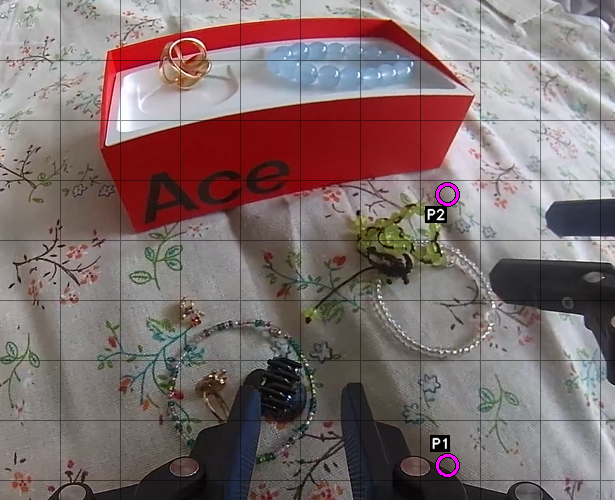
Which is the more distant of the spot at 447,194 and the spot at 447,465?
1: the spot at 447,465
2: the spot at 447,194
2

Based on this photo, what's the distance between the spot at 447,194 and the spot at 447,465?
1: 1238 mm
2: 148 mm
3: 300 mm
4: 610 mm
2

